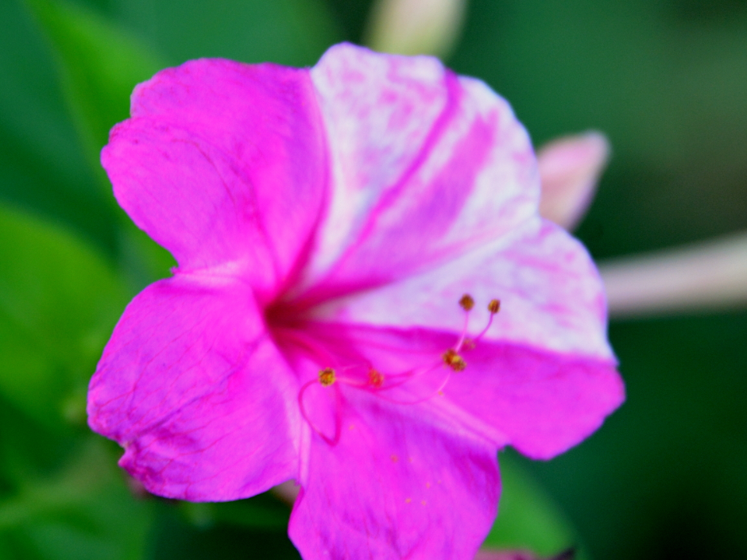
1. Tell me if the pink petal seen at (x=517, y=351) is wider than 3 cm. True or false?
false
